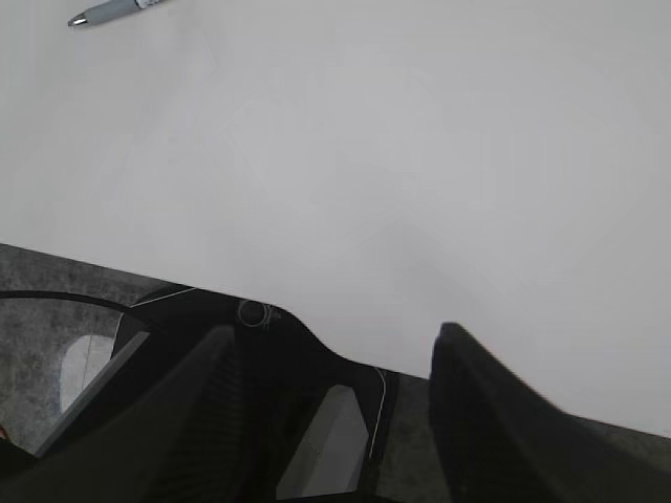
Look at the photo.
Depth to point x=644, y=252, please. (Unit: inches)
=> 12.7
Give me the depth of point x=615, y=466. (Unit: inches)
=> 2.6
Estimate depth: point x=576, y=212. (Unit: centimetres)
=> 32.9
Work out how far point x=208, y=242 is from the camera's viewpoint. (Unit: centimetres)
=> 36.0
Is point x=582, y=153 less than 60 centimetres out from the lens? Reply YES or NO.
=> YES
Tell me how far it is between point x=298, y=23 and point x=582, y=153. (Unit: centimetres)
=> 20.8
